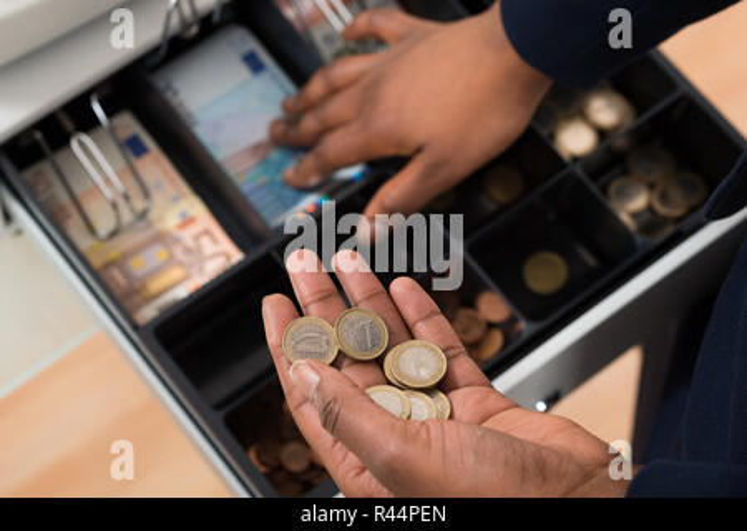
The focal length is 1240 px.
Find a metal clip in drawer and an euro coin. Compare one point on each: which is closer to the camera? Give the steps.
Metal clip in drawer: at (95, 175), depth ≈ 57.0 cm
Euro coin: at (419, 364), depth ≈ 49.7 cm
Depths: 49.7 < 57.0
Closer: euro coin
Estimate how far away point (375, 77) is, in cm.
58.3
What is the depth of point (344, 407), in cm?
43.2
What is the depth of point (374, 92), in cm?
57.9
